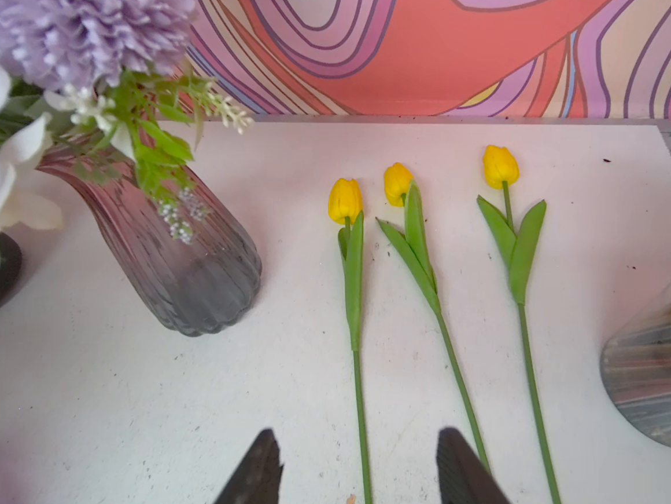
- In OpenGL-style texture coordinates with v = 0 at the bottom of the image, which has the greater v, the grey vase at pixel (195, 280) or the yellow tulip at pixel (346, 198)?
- The yellow tulip
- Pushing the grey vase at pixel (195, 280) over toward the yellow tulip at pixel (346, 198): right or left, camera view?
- Right
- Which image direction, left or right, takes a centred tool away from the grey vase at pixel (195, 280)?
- Right
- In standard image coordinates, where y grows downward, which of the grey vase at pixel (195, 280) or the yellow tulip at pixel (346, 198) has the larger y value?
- The grey vase
